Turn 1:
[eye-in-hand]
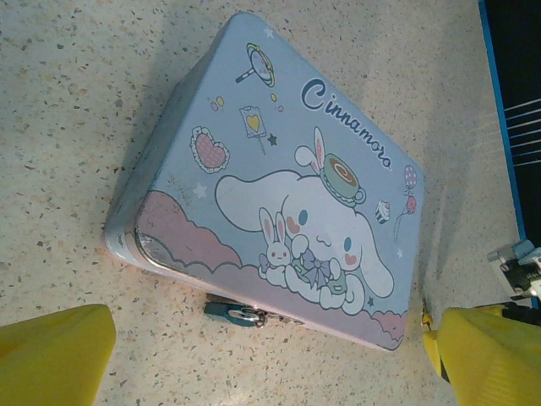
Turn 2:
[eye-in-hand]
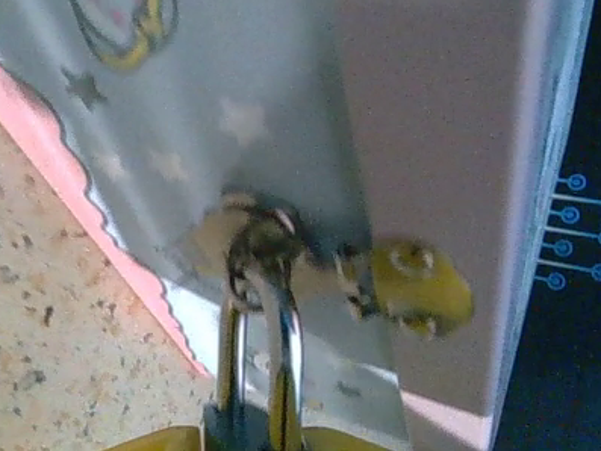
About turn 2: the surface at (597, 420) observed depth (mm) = 616
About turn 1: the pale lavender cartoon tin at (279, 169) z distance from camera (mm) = 158
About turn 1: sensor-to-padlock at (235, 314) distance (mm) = 181
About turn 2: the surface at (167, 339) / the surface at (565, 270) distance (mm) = 603
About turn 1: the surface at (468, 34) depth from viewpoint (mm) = 557
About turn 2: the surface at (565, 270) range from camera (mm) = 657
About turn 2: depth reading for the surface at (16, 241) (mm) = 94
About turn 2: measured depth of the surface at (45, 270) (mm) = 101
